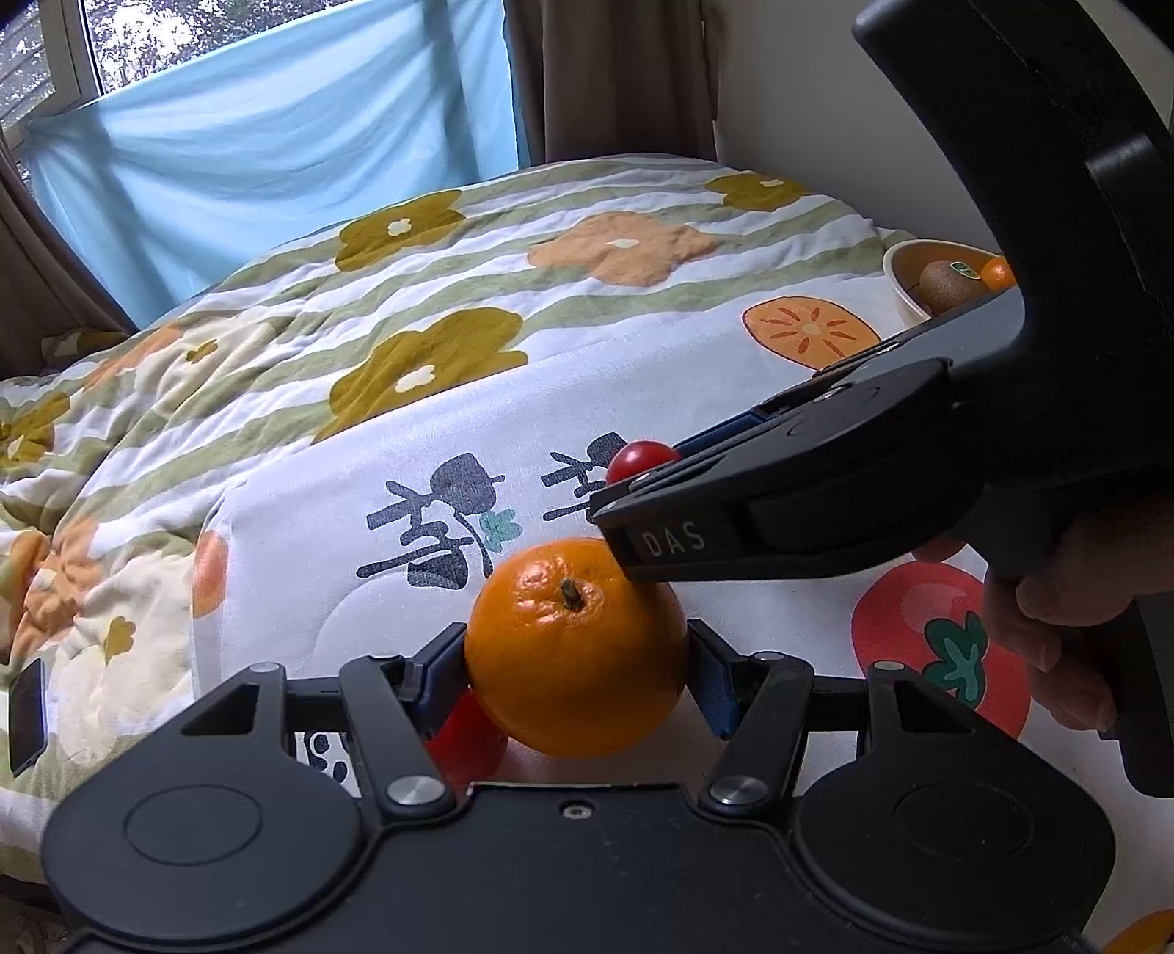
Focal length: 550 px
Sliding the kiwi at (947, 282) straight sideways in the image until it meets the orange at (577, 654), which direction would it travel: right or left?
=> Left.
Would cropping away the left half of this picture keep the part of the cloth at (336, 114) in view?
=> No.
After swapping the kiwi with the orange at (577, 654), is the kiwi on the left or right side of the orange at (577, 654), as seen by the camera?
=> Left.
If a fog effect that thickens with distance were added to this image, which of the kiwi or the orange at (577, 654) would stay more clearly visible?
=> The orange.
